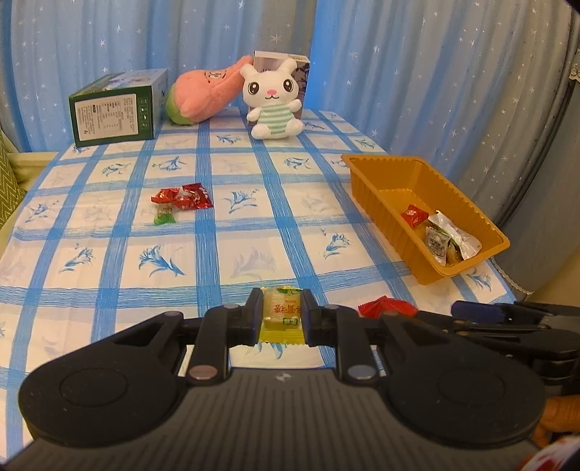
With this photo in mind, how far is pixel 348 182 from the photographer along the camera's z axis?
51.6 cm

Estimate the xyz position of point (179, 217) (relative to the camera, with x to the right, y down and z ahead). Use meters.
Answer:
(-0.151, -0.018, 0.377)

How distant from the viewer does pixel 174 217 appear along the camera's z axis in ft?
1.232

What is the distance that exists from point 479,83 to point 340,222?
0.951 metres

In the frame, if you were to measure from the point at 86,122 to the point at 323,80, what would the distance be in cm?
73.7

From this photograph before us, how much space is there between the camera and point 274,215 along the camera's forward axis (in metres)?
0.410

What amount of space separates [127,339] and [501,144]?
141.0 cm

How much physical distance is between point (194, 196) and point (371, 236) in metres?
0.279

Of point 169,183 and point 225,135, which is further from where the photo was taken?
point 225,135

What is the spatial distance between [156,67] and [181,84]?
34.3 centimetres

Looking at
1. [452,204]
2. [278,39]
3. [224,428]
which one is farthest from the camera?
[278,39]

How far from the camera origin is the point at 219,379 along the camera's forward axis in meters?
0.057

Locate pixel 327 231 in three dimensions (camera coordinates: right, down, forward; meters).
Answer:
(0.067, 0.004, 0.401)

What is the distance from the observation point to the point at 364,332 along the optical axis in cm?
8.0

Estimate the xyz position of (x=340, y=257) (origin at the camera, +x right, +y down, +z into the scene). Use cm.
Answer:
(7.8, 3.9, 36.4)

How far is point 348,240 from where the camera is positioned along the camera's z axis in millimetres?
394

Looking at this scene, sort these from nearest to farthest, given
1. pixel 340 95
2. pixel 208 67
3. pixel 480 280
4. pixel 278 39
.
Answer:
1. pixel 480 280
2. pixel 278 39
3. pixel 208 67
4. pixel 340 95

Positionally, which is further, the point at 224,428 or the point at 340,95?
the point at 340,95

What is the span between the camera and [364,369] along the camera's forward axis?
2.37 inches

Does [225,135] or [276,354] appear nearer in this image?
[276,354]

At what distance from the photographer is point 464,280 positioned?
359 millimetres

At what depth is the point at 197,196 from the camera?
393mm

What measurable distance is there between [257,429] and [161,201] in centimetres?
38.4
